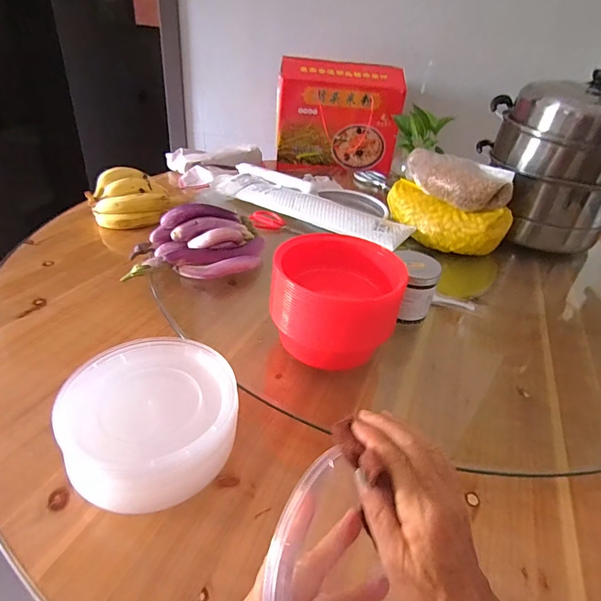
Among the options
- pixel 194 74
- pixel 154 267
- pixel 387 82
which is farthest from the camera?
pixel 194 74

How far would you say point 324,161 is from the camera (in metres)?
1.305

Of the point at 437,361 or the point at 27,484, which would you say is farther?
the point at 437,361

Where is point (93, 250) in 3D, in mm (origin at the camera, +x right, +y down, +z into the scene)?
(-410, -98, 799)

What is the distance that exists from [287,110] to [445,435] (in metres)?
1.075

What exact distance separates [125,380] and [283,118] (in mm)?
1046

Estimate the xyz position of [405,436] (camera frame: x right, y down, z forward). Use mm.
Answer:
(78, 100, 298)

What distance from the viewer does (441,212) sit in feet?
2.735

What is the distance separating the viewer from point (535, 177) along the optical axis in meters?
0.871

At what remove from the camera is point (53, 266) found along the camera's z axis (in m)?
0.744

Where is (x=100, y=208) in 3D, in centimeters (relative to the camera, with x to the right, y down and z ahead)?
(-43.2, -19.8, 87.3)

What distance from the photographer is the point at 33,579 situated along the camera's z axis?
1.125ft

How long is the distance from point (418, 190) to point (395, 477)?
74.8 centimetres

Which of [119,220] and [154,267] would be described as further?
[119,220]

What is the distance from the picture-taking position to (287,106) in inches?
48.60

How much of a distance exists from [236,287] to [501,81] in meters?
1.309

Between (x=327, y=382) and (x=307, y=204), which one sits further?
(x=307, y=204)

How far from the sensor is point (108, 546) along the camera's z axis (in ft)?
1.217

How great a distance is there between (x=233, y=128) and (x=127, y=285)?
105.4 centimetres

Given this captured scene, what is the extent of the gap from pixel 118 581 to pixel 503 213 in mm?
832

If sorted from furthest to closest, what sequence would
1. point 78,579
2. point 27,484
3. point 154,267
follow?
point 154,267
point 27,484
point 78,579

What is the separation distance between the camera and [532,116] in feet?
2.794

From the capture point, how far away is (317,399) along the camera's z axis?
534 millimetres
